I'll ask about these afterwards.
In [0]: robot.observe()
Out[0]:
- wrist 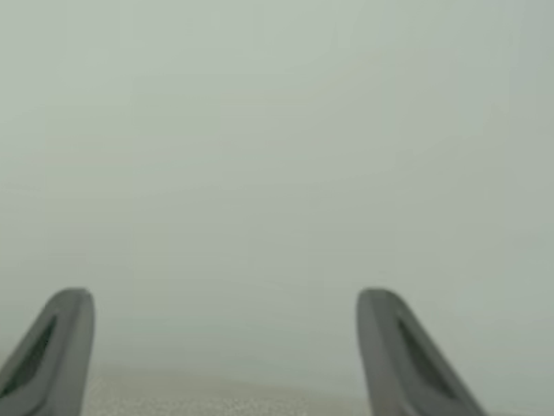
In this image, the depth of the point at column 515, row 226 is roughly 59.3 cm.
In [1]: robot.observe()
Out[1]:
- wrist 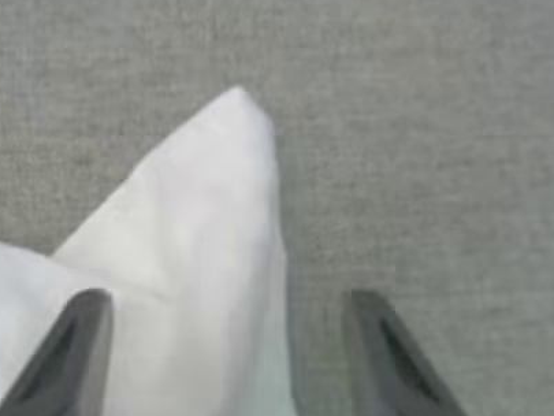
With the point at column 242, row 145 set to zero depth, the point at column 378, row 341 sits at -3.5 cm.
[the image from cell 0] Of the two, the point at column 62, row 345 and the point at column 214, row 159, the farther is the point at column 214, row 159.
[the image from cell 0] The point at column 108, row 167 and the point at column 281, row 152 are 15.9 cm apart.
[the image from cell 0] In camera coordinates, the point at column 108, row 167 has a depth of 61.2 cm.
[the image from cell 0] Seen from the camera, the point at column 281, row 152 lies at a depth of 59.5 cm.
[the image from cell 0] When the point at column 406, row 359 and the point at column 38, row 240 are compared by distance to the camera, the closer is the point at column 406, row 359.
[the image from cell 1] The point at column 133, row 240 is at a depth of 12.1 cm.
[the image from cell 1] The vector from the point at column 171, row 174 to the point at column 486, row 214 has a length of 6.9 cm.
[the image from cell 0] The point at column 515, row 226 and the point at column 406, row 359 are 53.6 cm apart.
